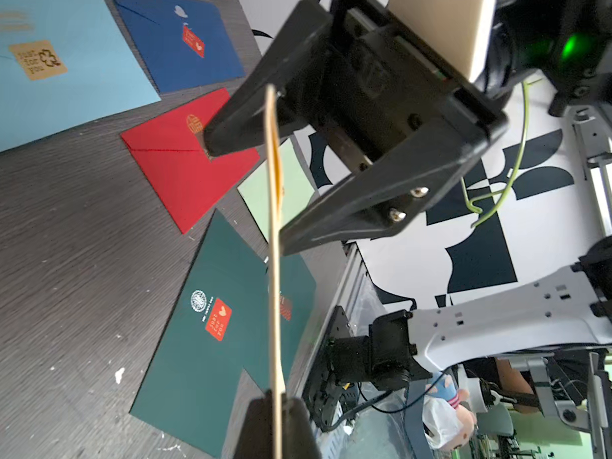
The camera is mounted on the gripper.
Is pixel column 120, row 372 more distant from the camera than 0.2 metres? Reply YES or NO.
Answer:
YES
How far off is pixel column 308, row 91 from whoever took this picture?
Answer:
17.7 centimetres
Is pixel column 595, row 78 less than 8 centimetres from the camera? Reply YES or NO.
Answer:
NO
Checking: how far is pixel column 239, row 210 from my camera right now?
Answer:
44.4 centimetres
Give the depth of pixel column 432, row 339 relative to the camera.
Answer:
43.7 centimetres
